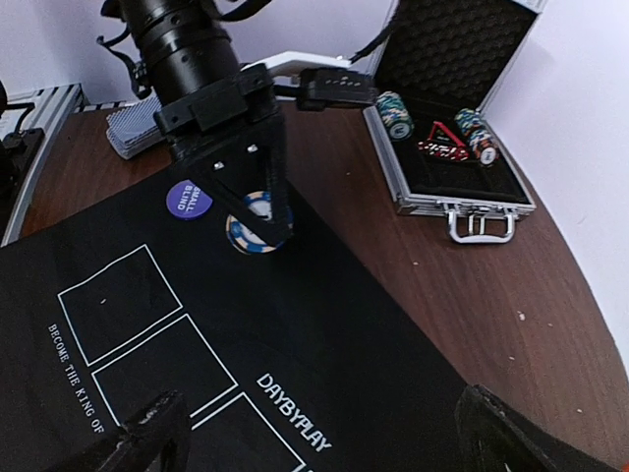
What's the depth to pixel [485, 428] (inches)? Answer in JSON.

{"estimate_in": 2.9}

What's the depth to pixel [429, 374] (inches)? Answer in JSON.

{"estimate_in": 10.1}

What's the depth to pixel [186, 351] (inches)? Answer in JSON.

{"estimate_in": 9.1}

